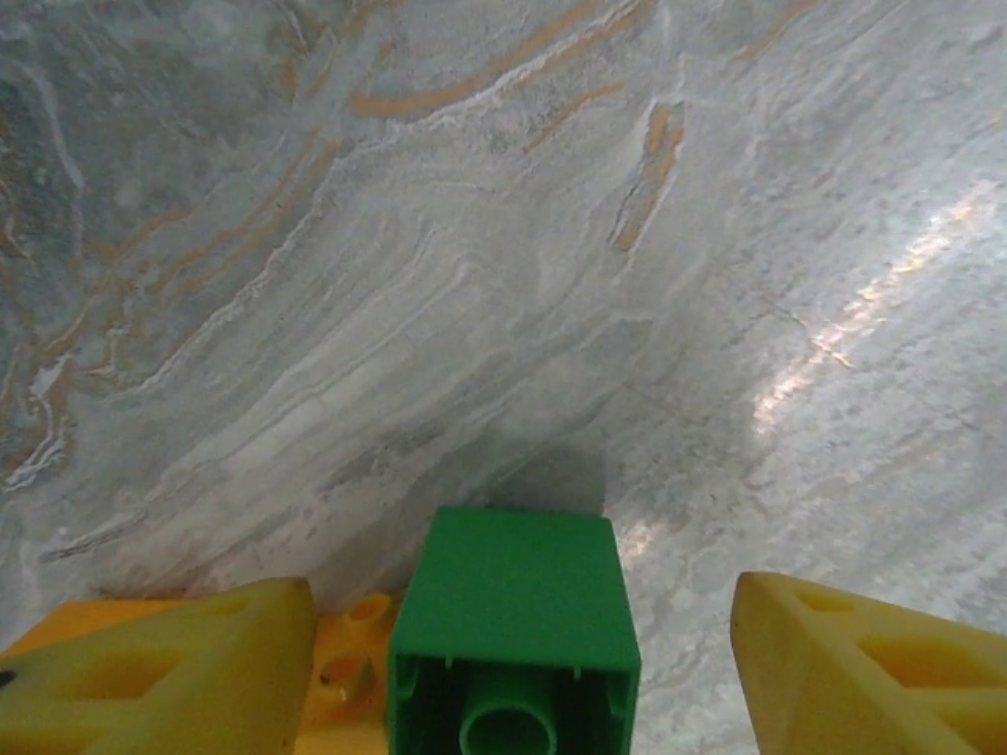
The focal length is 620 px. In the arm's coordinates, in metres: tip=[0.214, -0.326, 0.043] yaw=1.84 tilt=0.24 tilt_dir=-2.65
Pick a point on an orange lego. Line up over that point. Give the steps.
Orange lego: pixel (348, 661)
Spot straight below the gripper: (519, 610)
Gap right in the picture ≈ -0.029 m
Gap up in the picture ≈ -0.015 m
Picture right, in the arm's axes = (cos(yaw), sin(yaw)) = (cos(1.84), sin(1.84)) = (-0.266, 0.964)
Picture up, in the arm's axes = (-sin(yaw), cos(yaw)) = (-0.964, -0.266)
Move = gap right × picture right + gap up × picture up = -0.029 × (-0.266, 0.964) + (-0.015) × (-0.964, -0.266) = (0.022, -0.024) m
Target = tip + move = (0.214, -0.326) + (0.022, -0.024) = (0.236, -0.350) m
Distance to move = √(0.022² + (-0.024)²) = 0.033 m
Already lined up (within 0.02 m)? 0.033 ≥ 0.02, so no
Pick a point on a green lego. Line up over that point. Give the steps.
Green lego: pixel (512, 604)
Spot straight below the gripper: (519, 610)
Gap right in the picture ≈ 0.000 m
Gap up in the picture ≈ 0.003 m
Picture right, in the arm's axes = (cos(yaw), sin(yaw)) = (cos(1.84), sin(1.84)) = (-0.266, 0.964)
Picture up, in the arm's axes = (-sin(yaw), cos(yaw)) = (-0.964, -0.266)
Move = gap right × picture right + gap up × picture up = 0.000 × (-0.266, 0.964) + 0.003 × (-0.964, -0.266) = (-0.003, -0.001) m
Target = tip + move = (0.214, -0.326) + (-0.003, -0.001) = (0.211, -0.327) m
Distance to move = √((-0.003)² + (-0.001)²) = 0.003 m
Already lined up (within 0.02 m)? 0.003 < 0.02, so yes
